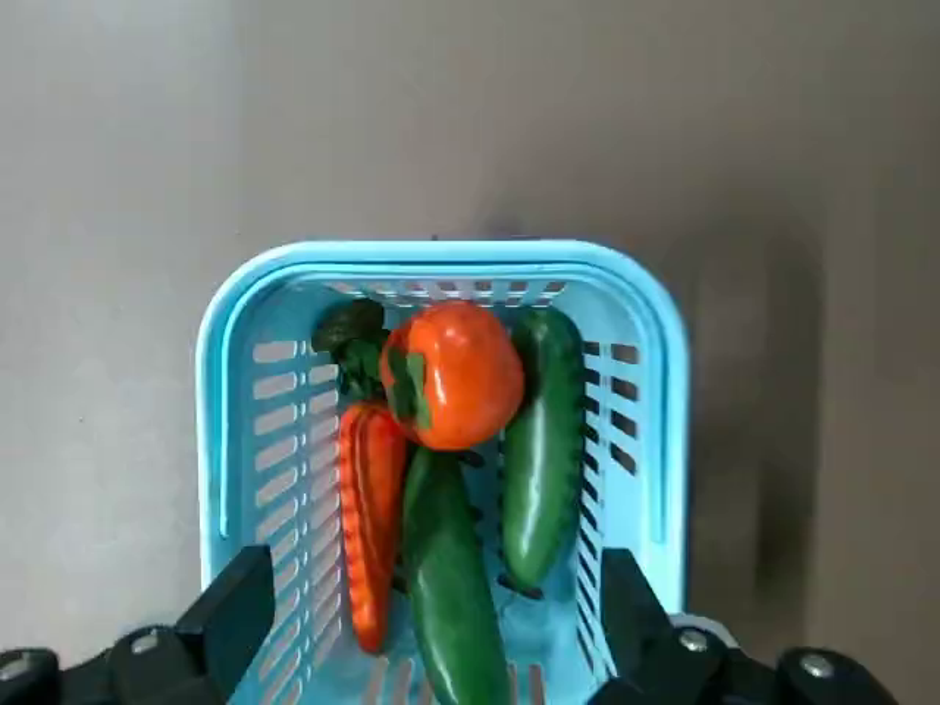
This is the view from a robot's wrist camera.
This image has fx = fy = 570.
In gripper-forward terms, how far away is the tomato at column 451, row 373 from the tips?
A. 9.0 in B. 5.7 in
B.
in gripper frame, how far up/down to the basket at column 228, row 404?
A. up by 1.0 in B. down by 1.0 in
A.
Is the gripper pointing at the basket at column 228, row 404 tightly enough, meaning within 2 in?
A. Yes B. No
B.
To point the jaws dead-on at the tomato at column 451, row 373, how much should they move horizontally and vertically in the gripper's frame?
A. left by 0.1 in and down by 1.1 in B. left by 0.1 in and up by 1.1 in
B.
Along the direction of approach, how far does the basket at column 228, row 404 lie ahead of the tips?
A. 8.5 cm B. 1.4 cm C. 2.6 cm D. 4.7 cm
A.
